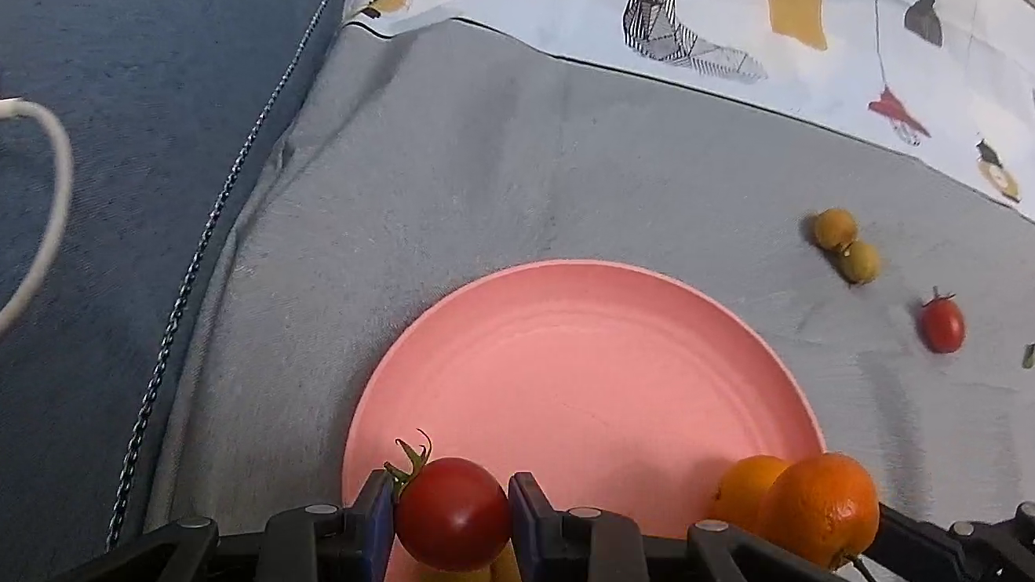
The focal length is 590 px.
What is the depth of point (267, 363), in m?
0.23
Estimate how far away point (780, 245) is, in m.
0.31
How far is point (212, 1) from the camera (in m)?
0.22
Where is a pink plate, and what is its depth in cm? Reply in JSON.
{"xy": [608, 380], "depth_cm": 24.4}
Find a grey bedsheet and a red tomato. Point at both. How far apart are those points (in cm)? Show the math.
Grey bedsheet: pixel (446, 154), depth ≈ 30.9 cm
Red tomato: pixel (451, 514), depth ≈ 13.1 cm
Gap across the image ≈ 14.4 cm
Depth gap = 30.9 − 13.1 = 17.8 cm
Straight-line distance = √(gap across the image² + depth gap²) = √(14.4² + 17.8²) = 22.9 cm
